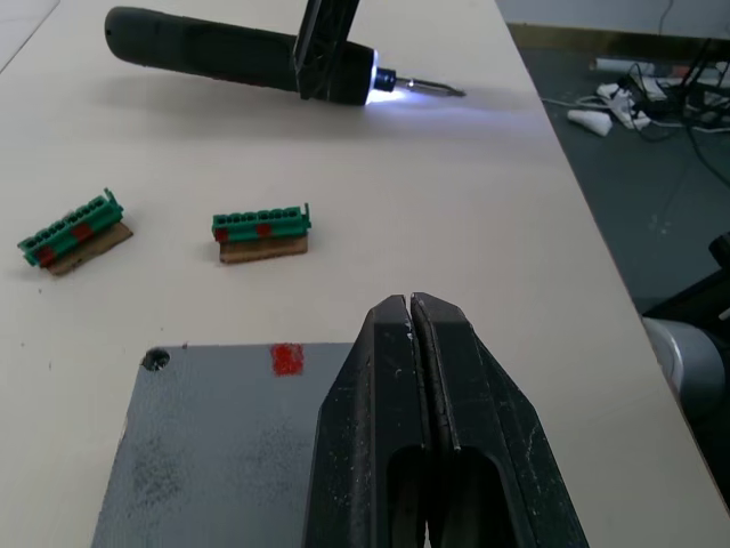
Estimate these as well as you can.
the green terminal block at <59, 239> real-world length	5 cm
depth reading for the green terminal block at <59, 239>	20 cm
